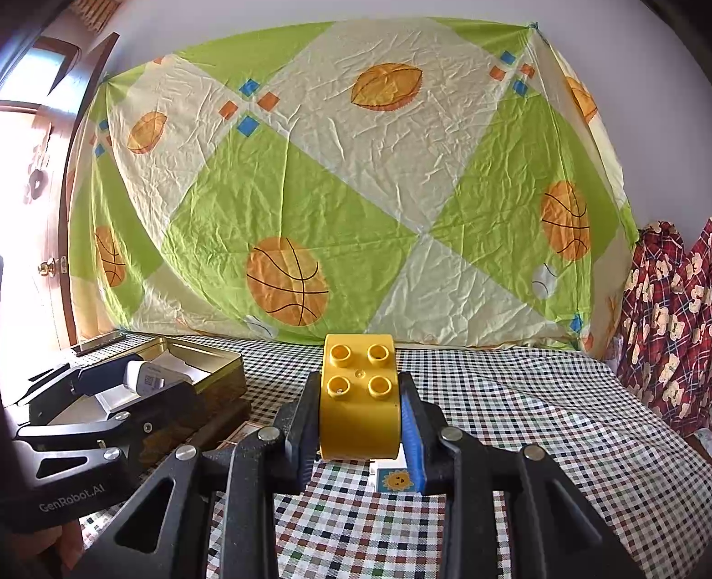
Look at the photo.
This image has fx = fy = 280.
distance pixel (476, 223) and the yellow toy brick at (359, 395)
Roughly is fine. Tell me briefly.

approx 17 in

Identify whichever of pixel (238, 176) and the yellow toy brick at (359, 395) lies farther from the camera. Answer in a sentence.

The farther one is pixel (238, 176).

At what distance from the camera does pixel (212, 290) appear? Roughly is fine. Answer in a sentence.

That's 20 in.

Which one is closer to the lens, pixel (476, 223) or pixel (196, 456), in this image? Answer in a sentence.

Pixel (196, 456) is the nearer one.

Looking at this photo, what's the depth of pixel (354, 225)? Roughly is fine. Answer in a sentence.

It's roughly 18 in from the lens.

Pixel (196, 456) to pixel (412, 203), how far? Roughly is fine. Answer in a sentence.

The distance is about 18 in.

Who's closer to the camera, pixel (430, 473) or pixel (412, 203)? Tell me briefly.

Looks like pixel (430, 473).

